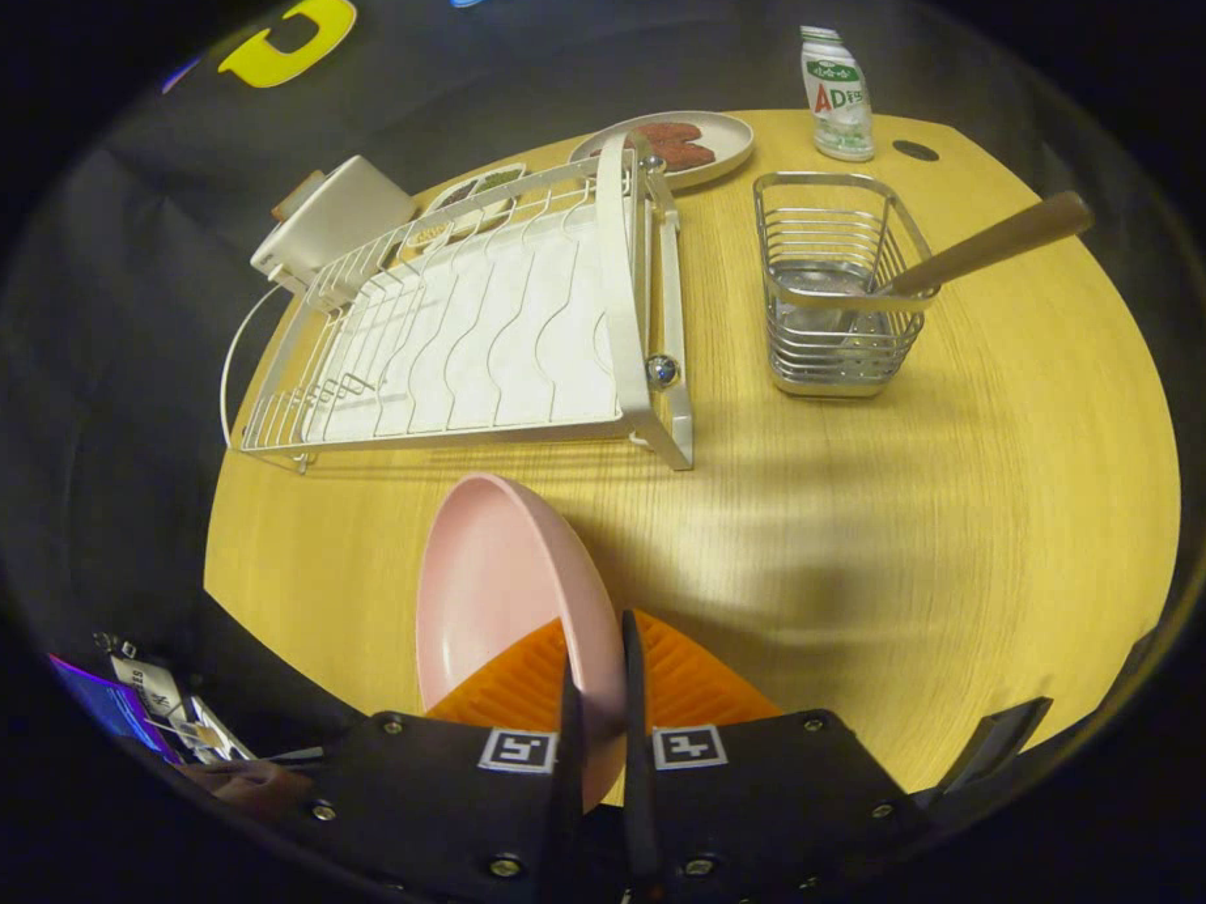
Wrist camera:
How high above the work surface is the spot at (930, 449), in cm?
0.0
